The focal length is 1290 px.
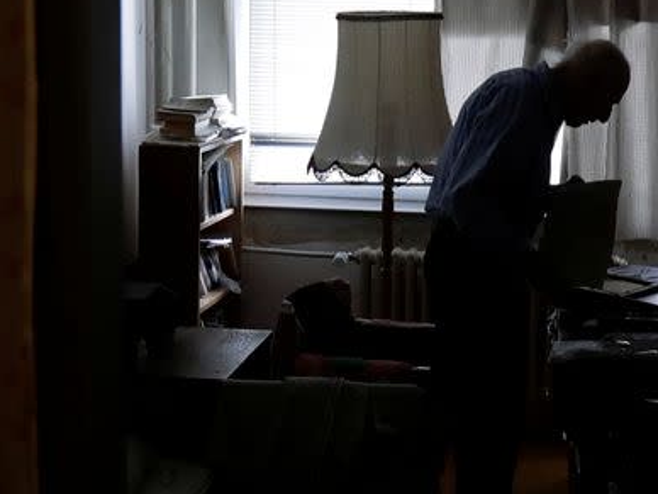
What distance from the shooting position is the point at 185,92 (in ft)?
15.5

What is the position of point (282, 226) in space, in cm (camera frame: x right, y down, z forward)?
(-18, -8, 486)

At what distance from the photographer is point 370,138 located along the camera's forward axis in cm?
370

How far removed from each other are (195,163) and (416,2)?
3.73ft

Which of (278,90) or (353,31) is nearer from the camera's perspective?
(353,31)

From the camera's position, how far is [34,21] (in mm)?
1041

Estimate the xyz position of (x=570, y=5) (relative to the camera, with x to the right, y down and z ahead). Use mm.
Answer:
(827, -824, 4391)

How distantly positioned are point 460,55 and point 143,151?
3.87 feet

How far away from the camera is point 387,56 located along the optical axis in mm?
3668

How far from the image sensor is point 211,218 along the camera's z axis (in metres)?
4.42

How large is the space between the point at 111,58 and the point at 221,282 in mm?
3514

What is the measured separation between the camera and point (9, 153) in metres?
1.06

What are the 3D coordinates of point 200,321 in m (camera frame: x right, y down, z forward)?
(-0.43, 0.25, 4.38)

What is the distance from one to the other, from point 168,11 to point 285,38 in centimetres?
45

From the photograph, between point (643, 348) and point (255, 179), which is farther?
point (255, 179)

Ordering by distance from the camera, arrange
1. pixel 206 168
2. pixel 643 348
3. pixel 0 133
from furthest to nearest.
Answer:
pixel 206 168 > pixel 643 348 > pixel 0 133

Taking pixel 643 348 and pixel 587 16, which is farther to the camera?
pixel 587 16

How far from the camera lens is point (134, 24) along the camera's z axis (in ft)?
14.6

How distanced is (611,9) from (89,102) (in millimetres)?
3575

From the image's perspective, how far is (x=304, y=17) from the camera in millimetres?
4759

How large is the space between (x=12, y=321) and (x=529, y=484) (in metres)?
3.28

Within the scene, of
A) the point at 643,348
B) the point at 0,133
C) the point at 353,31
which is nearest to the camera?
the point at 0,133

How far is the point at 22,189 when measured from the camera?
3.46ft
